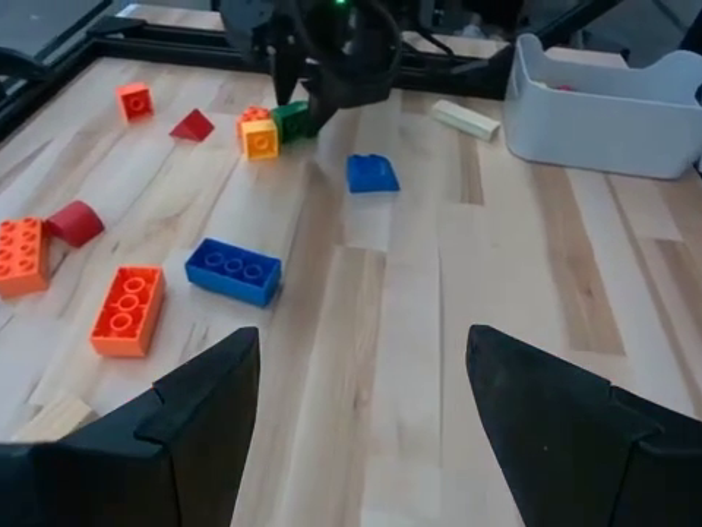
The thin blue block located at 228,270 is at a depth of 34.6 cm.
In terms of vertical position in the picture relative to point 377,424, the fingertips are further up.
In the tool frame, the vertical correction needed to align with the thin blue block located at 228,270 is 6.4 cm down.
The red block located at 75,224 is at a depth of 38.2 cm.
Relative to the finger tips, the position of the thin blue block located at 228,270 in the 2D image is higher.
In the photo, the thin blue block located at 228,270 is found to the left of the gripper.
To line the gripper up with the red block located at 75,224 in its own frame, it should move 20.8 cm left and 4.2 cm down.
